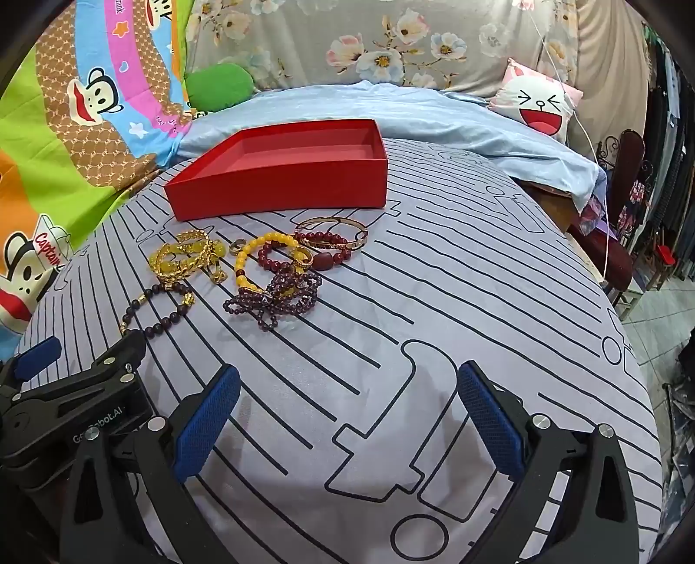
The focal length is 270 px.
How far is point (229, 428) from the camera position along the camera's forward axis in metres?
0.117

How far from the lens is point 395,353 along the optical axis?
5.81 inches

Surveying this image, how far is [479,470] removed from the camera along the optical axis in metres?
0.097

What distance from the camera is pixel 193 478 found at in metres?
0.094

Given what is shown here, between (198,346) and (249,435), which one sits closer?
(249,435)

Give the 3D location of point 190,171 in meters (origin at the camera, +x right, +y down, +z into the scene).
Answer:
(-0.201, -0.153, 0.275)

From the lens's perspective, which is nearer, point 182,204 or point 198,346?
point 198,346

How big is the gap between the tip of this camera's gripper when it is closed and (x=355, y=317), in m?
0.043

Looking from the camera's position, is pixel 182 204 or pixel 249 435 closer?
pixel 249 435

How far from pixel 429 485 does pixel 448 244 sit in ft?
0.598

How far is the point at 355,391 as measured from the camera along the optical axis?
13.3cm

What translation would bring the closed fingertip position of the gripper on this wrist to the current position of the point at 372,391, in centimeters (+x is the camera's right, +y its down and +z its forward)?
(1.1, 1.5, 0.3)

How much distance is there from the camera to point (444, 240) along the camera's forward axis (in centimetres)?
21.8

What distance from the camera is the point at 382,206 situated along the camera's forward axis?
0.253 m

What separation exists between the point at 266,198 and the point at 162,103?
0.757m

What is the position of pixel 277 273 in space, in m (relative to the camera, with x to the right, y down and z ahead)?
(-0.051, -0.013, 0.187)

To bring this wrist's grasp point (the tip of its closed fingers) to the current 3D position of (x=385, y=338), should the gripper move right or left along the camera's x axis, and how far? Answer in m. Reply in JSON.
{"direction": "right", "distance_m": 0.020}

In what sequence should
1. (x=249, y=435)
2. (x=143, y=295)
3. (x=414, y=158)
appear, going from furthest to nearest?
(x=414, y=158)
(x=143, y=295)
(x=249, y=435)

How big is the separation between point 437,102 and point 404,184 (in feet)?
2.730

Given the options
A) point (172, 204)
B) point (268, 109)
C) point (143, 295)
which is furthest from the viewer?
point (268, 109)

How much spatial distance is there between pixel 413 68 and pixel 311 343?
137.6cm

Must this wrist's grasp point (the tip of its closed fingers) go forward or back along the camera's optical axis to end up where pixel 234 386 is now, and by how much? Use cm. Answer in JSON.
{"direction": "back", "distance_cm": 2.2}

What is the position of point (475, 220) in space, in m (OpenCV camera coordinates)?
(0.126, -0.071, 0.240)

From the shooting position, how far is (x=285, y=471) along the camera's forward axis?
0.102 metres

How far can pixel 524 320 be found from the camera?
15.8 cm

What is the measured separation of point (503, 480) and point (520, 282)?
148 millimetres

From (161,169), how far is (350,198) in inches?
21.30
